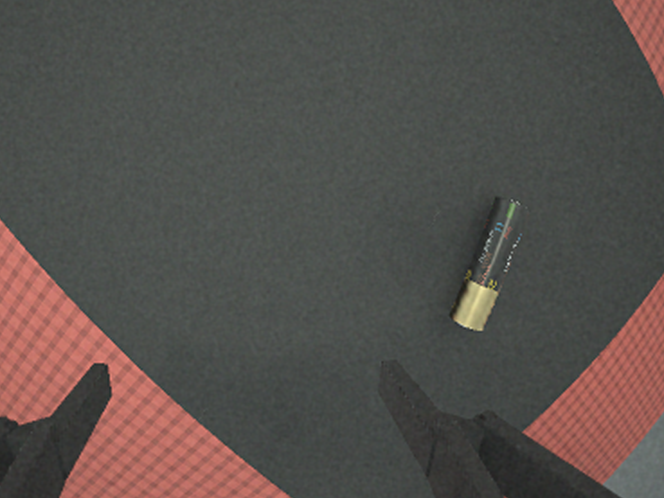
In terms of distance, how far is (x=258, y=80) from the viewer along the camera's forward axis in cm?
19.8

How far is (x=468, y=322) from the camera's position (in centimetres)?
22.4

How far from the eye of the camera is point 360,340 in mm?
236

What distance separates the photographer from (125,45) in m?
0.182

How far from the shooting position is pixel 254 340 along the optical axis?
0.737 ft

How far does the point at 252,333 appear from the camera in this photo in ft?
0.734

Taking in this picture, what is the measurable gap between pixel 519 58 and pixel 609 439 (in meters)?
0.311

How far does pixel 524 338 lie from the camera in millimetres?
258

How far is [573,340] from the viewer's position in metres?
0.268

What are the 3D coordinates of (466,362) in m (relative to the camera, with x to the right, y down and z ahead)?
(0.084, 0.068, 0.252)

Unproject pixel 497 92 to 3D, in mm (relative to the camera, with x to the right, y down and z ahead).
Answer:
(95, -85, 223)

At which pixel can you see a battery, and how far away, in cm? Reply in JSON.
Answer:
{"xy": [490, 263], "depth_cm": 22.0}
